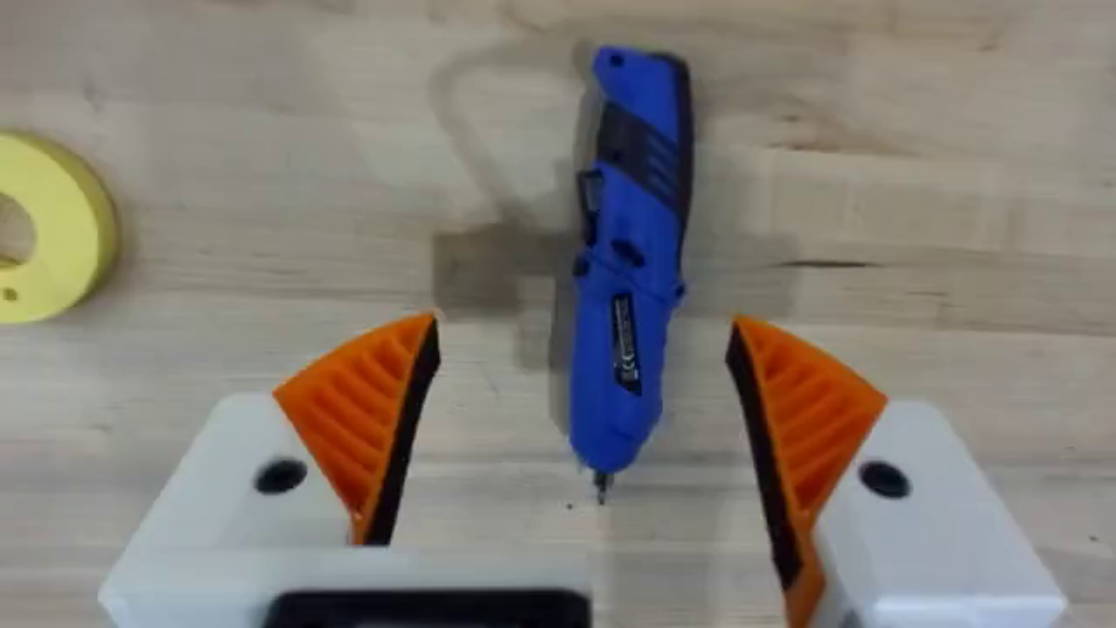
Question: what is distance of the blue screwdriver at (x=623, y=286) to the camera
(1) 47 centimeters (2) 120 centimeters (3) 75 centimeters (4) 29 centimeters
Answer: (4)

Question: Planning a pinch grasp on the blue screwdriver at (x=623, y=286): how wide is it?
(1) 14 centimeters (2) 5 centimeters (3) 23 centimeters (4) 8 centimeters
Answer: (2)

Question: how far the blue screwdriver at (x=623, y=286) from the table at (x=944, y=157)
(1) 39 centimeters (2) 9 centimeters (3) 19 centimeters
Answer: (3)

